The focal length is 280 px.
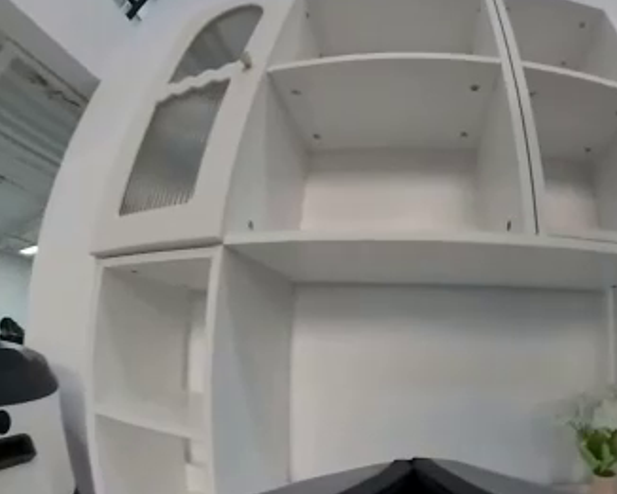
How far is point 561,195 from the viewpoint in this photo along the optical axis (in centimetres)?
48.3

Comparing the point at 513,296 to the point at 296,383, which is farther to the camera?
the point at 296,383

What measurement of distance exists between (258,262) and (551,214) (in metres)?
0.598

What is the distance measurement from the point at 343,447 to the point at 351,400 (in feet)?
0.330

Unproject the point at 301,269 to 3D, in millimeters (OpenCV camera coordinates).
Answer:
(-12, 39, 511)

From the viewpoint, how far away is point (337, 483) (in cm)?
7.4

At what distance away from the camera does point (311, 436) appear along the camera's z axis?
1.675 ft

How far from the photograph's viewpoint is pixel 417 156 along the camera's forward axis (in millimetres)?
628

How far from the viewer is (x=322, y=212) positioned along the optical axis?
2.157ft

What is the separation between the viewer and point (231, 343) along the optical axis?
16.00 inches

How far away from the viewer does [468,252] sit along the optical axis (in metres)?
0.332

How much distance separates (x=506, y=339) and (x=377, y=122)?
0.518 meters

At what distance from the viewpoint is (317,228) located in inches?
25.58

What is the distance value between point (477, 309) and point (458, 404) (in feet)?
0.641

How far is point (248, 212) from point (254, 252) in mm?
73

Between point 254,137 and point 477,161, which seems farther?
point 477,161

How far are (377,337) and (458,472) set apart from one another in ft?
1.580

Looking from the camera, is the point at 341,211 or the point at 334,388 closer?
the point at 334,388

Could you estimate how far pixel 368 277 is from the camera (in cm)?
52.4

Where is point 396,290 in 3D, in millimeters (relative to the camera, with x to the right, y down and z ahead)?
(171, 84, 549)

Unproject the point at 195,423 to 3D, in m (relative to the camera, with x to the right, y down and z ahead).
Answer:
(-0.174, 0.232, 0.368)
